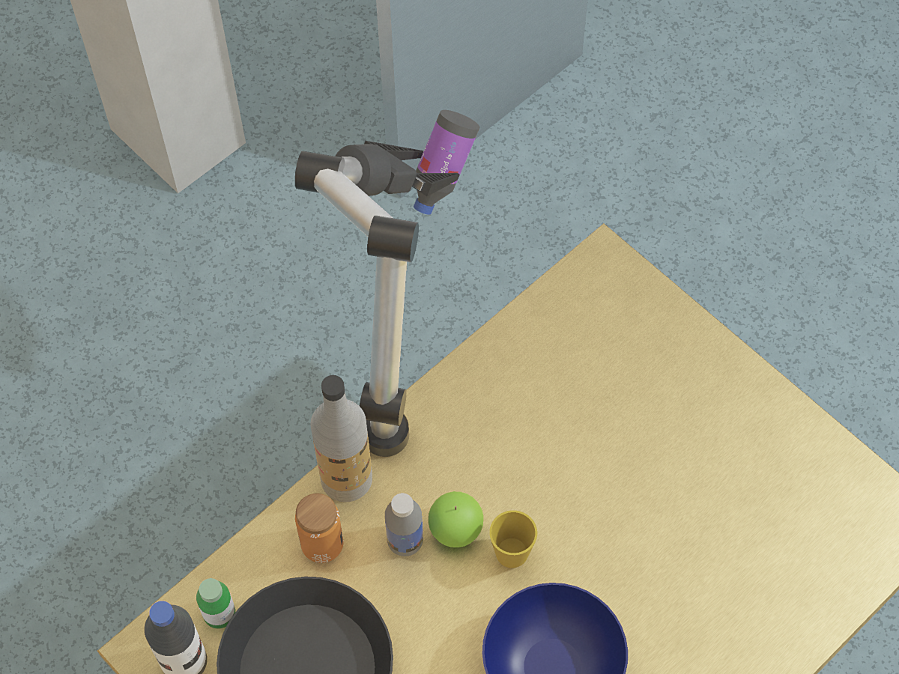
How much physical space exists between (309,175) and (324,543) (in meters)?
0.508

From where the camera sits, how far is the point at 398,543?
92.60 inches

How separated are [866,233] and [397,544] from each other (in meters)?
1.438

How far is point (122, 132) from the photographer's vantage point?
11.248 feet

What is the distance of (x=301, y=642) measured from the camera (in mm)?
2330

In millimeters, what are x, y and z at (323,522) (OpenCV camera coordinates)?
(-172, 253, 2289)

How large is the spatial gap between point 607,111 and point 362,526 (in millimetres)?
1392

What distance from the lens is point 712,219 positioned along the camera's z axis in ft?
11.065

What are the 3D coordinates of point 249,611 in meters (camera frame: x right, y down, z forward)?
(-0.277, 0.380, 2.323)

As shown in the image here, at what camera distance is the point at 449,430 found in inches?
97.94

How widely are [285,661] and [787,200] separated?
1.586 m

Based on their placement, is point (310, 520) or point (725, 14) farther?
point (725, 14)

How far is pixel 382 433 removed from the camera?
7.963ft

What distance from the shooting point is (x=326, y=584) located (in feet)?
7.656

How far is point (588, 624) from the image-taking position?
91.30 inches

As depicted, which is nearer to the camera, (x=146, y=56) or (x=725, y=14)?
(x=146, y=56)

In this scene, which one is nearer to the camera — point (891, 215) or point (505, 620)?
point (505, 620)
